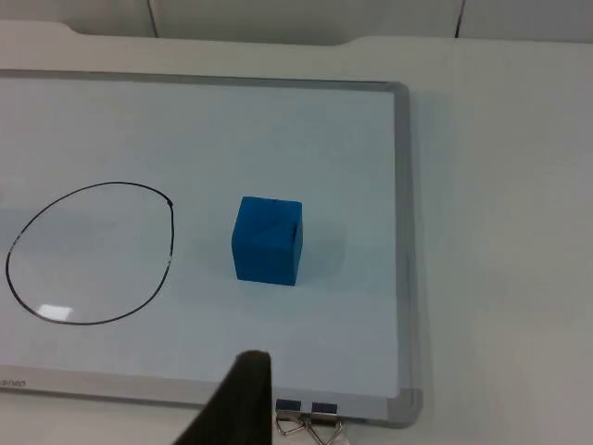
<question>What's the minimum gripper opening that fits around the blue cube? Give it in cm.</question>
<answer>5.6</answer>
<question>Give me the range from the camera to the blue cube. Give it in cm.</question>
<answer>42.9</answer>
